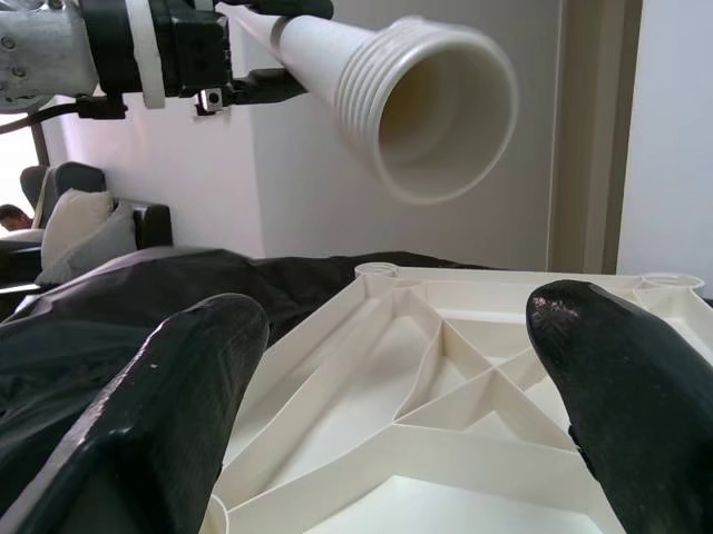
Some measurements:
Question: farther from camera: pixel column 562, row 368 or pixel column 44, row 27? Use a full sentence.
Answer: Of pixel column 562, row 368 and pixel column 44, row 27, the more distant from the viewpoint is pixel column 44, row 27.

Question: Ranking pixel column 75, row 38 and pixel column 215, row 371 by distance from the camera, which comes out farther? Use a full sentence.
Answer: Depth comparison of pixel column 75, row 38 and pixel column 215, row 371: the farther is pixel column 75, row 38.

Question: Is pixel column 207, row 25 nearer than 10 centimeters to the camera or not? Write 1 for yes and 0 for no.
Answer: 0

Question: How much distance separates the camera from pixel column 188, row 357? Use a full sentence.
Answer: From the lens, pixel column 188, row 357 is about 6.7 centimeters away.

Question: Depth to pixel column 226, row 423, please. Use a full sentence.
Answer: In camera coordinates, pixel column 226, row 423 has a depth of 8.4 centimeters.

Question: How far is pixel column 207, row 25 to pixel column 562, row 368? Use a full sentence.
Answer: Measured in 3D, the distance from pixel column 207, row 25 to pixel column 562, row 368 is 24.0 centimeters.

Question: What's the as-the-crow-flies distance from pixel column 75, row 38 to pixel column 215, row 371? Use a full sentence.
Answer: In the real scene, pixel column 75, row 38 and pixel column 215, row 371 are separated by 22.7 centimeters, point to point.

